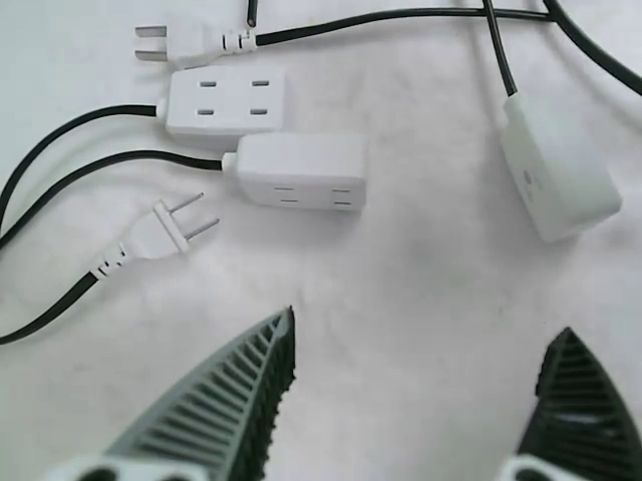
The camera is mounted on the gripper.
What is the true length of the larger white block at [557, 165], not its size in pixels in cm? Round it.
5 centimetres.
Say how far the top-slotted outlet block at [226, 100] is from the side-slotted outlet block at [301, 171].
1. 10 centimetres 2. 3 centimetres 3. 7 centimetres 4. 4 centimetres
4. 4 centimetres
